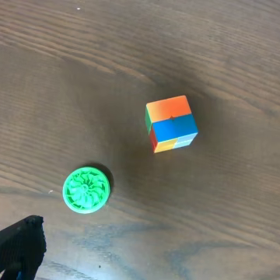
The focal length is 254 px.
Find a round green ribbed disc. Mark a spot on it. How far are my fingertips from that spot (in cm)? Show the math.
Where the fingertips would meet: at (158, 229), depth ≈ 9.5 cm
Round green ribbed disc: at (85, 189), depth ≈ 28.2 cm
Forward = object depth - fingertip depth = 28.2 - 9.5 = 18.7 cm
Right of the fingertips ≈ -8.4 cm
Down from the fingertips ≈ 2.1 cm
Total distance = sqrt(forward^2 + right^2 + down^2) = sqrt(18.7^2 + (-8.4)^2 + 2.1^2) = 20.6 cm
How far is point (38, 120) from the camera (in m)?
0.323
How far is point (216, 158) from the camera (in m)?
0.336
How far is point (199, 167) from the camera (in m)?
0.330
